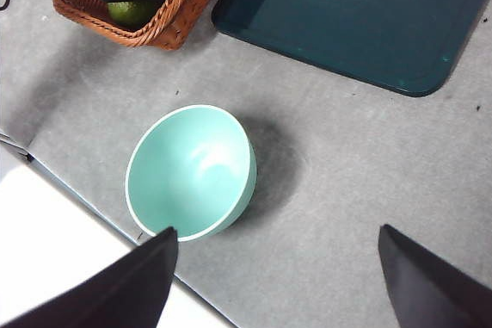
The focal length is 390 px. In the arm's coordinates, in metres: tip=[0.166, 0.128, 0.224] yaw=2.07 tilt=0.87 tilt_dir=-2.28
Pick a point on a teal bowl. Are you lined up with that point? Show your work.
Teal bowl: pixel (189, 173)
Where the gripper would land if it went straight down: (379, 290)
Gap right in the image ≈ -0.171 m
Gap up in the image ≈ 0.109 m
Image right, in the arm's axes = (cos(yaw), sin(yaw)) = (cos(2.07), sin(2.07)) = (-0.479, 0.878)
Image up, in the arm's axes = (-sin(yaw), cos(yaw)) = (-0.878, -0.479)
Move = gap right × image right + gap up × image up = -0.171 × (-0.479, 0.878) + 0.109 × (-0.878, -0.479) = (-0.014, -0.202) m
New position = tip + move = (0.166, 0.128) + (-0.014, -0.202) = (0.152, -0.074) m
Length of the move = √((-0.014)² + (-0.202)²) = 0.202 m
Lined up (within 0.02 m)? 0.202 ≥ 0.02, so no
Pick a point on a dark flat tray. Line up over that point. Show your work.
Dark flat tray: pixel (365, 9)
Where the gripper would land if it went straight down: (379, 290)
Gap right in the image ≈ 0.014 m, after correcting for the viewing angle (in raw pixels, the point is left of the landing spot)
Gap up in the image ≈ 0.257 m
Image right, in the arm's axes = (cos(yaw), sin(yaw)) = (cos(2.07), sin(2.07)) = (-0.479, 0.878)
Image up, in the arm's axes = (-sin(yaw), cos(yaw)) = (-0.878, -0.479)
Move = gap right × image right + gap up × image up = 0.014 × (-0.479, 0.878) + 0.257 × (-0.878, -0.479) = (-0.232, -0.111) m
New position = tip + move = (0.166, 0.128) + (-0.232, -0.111) = (-0.066, 0.017) m
Length of the move = √((-0.232)² + (-0.111)²) = 0.257 m
Lined up to begin with (within 0.02 m)? 0.257 ≥ 0.02, so no
